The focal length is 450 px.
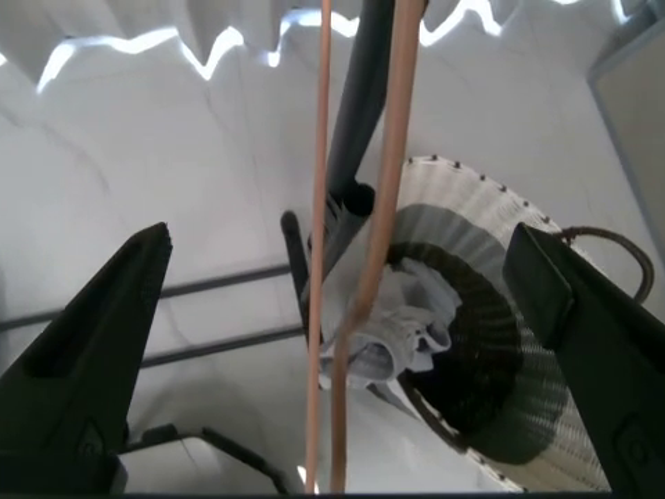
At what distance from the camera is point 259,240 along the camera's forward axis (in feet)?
3.490

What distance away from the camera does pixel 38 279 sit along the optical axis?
38.99 inches

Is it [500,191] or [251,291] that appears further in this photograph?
[251,291]

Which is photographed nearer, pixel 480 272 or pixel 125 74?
pixel 480 272

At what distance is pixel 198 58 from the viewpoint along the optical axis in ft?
3.604

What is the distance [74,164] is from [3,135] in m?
0.191

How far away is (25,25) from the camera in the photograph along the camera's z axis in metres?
0.955

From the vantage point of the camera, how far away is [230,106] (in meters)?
1.115

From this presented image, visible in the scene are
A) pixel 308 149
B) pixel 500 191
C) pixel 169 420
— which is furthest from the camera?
pixel 308 149

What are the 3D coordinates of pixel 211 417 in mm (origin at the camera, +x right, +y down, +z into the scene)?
(-271, 375, 981)

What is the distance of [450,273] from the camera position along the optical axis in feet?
3.277

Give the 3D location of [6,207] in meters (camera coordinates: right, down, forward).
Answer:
(-0.777, -0.101, 1.010)

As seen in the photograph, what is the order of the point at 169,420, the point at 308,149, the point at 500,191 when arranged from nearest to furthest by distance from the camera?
the point at 500,191 < the point at 169,420 < the point at 308,149

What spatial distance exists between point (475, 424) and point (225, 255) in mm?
651

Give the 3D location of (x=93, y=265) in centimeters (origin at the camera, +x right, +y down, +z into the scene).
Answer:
(-55.7, 3.7, 100.6)

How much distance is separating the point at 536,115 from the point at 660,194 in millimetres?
349

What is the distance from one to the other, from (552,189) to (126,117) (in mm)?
1091

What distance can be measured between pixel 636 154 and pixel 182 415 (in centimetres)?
127.2

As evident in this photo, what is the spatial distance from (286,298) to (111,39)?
0.782m

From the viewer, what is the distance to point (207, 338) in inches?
39.69

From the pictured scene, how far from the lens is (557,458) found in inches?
27.83

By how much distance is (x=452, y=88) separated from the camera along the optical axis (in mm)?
1194
